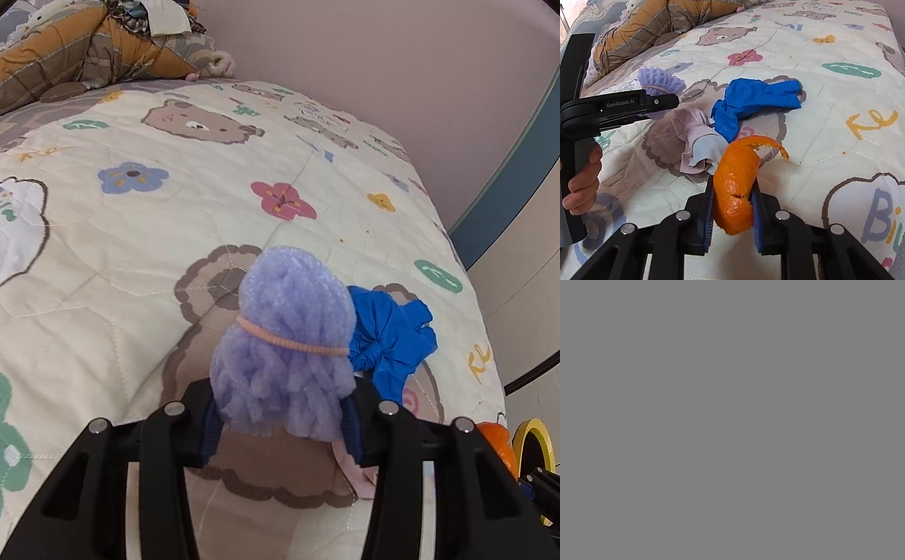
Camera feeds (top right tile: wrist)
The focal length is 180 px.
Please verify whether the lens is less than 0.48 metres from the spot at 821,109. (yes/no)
Yes.
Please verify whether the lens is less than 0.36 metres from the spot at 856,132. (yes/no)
Yes.
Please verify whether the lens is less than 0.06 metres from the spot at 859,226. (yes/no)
No.
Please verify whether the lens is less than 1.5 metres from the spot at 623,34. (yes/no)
Yes.
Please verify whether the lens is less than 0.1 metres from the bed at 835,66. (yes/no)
No.
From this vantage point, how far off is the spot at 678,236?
Roughly 6.7 centimetres.
